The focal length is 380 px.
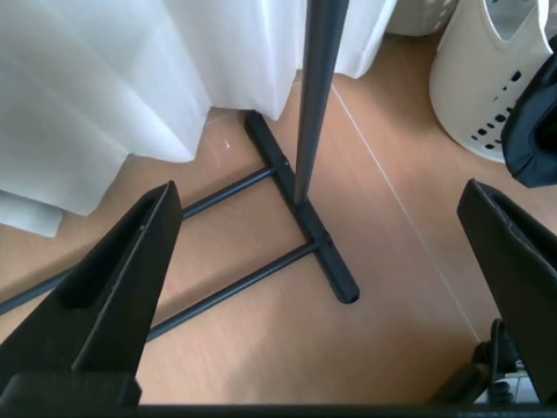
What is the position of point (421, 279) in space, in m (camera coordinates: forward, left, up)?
(0.707, -0.270, -0.132)

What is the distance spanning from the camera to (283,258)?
0.70 m

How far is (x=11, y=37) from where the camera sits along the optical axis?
382 mm

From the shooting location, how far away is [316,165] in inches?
30.10

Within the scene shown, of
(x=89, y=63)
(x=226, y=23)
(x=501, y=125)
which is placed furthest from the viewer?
(x=501, y=125)

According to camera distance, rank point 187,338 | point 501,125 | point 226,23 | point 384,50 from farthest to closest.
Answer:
point 384,50, point 187,338, point 501,125, point 226,23

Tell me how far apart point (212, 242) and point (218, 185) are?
0.11 meters

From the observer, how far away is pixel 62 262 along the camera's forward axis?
0.72 meters

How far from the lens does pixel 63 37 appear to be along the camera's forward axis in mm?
360

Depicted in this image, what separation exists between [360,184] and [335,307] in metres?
0.24

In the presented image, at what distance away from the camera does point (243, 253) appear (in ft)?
2.37

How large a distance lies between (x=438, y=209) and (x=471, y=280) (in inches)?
5.81

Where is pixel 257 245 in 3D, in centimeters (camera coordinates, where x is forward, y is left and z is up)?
(72.6, 4.1, -6.9)

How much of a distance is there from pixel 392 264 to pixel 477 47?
390 millimetres

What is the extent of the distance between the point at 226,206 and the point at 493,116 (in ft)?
1.60

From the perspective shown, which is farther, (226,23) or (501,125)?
(501,125)

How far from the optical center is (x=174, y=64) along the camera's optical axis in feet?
1.80

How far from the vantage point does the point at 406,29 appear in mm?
765

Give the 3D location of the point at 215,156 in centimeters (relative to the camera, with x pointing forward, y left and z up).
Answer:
(76.3, 12.5, 10.5)

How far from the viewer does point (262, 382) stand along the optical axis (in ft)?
2.22

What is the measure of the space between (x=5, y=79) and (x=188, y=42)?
0.23 meters

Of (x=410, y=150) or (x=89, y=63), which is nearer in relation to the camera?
(x=89, y=63)
